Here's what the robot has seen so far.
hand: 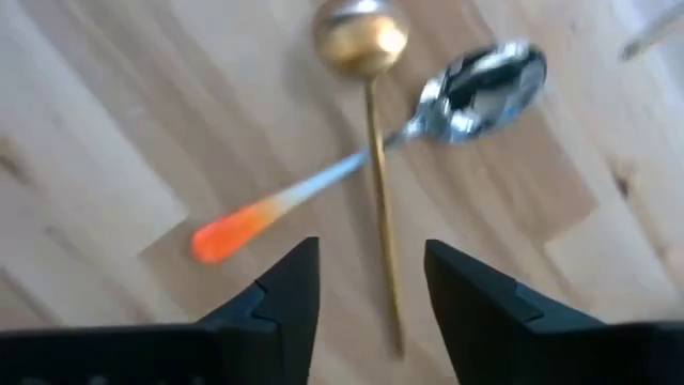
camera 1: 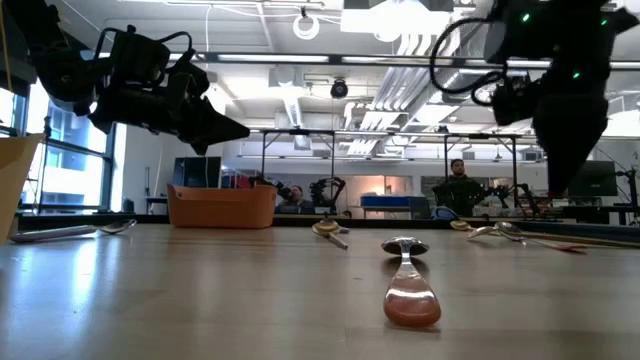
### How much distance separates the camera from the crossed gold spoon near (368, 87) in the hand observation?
15.5 centimeters

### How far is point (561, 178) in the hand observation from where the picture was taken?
16.8 centimeters

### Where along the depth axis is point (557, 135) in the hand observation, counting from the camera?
16.5 centimeters

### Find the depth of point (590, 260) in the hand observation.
17.4 centimeters

